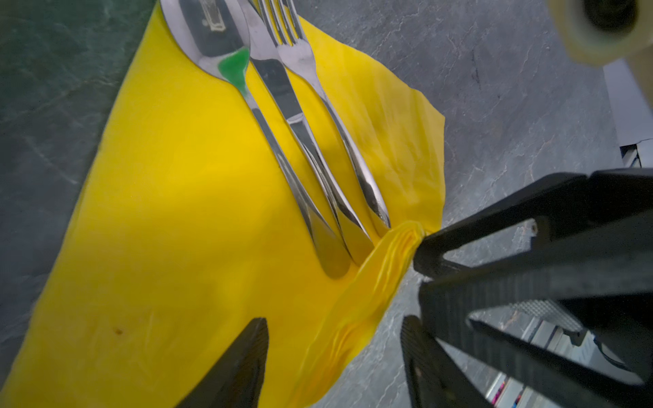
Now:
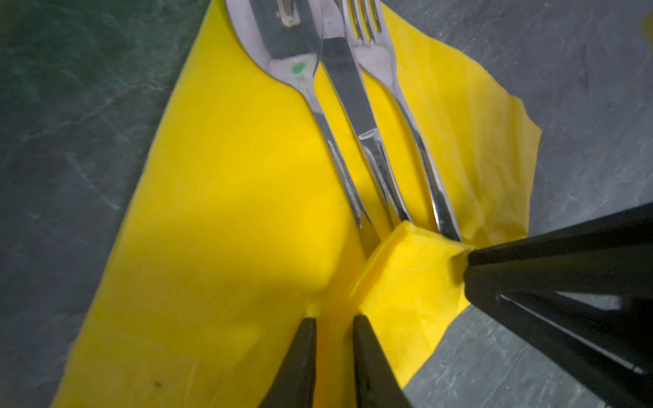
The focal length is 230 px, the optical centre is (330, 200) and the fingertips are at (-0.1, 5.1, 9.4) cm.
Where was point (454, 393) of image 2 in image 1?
[393, 333]
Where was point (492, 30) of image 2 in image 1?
[395, 38]
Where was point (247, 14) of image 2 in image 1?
[182, 23]
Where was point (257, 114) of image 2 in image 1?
[197, 103]
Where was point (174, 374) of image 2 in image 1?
[134, 321]
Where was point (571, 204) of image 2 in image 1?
[477, 173]
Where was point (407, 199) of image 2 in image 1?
[334, 171]
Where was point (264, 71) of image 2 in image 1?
[202, 69]
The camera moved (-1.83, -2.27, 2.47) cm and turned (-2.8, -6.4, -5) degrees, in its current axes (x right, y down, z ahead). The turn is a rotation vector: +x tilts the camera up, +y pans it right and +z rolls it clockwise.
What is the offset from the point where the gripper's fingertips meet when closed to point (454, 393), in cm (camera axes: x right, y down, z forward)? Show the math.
Same point in image 1: (393, 333)
Lens distortion: small
Without the rotation = (393, 333) rotated by (2.8, 6.4, 5) degrees = (408, 329)
Shift in y = 329 − 393 = -64 px
Pixels from centre = 329 − 200 = 129 px
Depth = (focal length × move down − pixels from centre × move ahead) ÷ shift = (230 × (-2.27) − 129 × 2.47) ÷ (-64) = (-522.1 − 318.63) ÷ (-64) = -840.73 ÷ (-64) = 13.1 cm
Right of the camera ≈ 7.1 cm
Down from the camera ≈ 10.3 cm
From the fingertips = (right, down, depth) − fingertips = (7.1, 10.3, 13.1) − (-0.1, 5.1, 9.4) = (7.2, 5.2, 3.7) cm
Would the fingertips close on that exact spot? no
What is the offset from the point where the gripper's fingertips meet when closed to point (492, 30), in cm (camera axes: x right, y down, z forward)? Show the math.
Same point in image 1: (395, 38)
Lens distortion: small
Without the rotation = (395, 38) rotated by (2.8, 6.4, 5) degrees = (443, 21)
Shift in x = 443 − 492 = -49 px
Pixels from centre = 443 − 330 = 113 px
Depth = (focal length × move right − pixels from centre × move ahead) ÷ shift = (230 × (-1.83) − 113 × 2.47) ÷ (-49) = (-420.9 − 279.11) ÷ (-49) = -700.01 ÷ (-49) = 14.3 cm
Right of the camera ≈ 10.1 cm
Down from the camera ≈ -9.9 cm
From the fingertips = (right, down, depth) − fingertips = (10.1, -9.9, 14.3) − (-0.1, 5.1, 9.4) = (10.2, -15.0, 4.9) cm
Would the fingertips close on that exact spot? no
